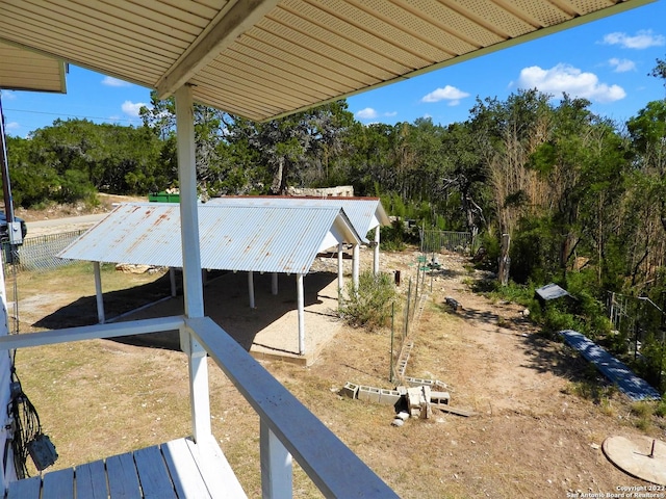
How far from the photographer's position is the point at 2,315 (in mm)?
2805

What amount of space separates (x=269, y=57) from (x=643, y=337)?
938 cm

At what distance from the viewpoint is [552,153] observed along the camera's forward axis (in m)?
12.6

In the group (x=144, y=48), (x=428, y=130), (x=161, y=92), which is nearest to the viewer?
(x=144, y=48)

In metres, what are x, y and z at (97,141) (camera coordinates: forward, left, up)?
(30.39, 16.74, 7.65)

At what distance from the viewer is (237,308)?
10562 mm

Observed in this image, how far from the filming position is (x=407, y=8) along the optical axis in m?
1.26

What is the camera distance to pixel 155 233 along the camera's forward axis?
969cm

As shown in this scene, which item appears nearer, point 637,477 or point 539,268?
point 637,477

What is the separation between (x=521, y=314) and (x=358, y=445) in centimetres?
723

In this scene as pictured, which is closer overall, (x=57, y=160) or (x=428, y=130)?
(x=57, y=160)

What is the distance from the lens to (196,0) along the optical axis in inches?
51.4

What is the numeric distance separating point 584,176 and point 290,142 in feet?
38.2

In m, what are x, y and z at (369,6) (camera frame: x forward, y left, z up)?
(1.28, -0.11, 0.73)

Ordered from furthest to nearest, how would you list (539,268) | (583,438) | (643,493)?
(539,268) > (583,438) > (643,493)

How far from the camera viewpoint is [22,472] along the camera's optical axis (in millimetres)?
3316

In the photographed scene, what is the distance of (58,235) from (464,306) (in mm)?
15282

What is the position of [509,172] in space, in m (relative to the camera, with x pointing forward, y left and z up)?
(15.10, -6.23, 2.74)

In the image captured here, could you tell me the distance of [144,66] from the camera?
83.1 inches

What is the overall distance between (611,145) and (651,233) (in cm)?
248

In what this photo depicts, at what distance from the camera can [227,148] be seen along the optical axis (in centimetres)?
1772

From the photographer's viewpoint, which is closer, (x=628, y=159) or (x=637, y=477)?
(x=637, y=477)

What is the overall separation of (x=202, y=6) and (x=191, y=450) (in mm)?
2249
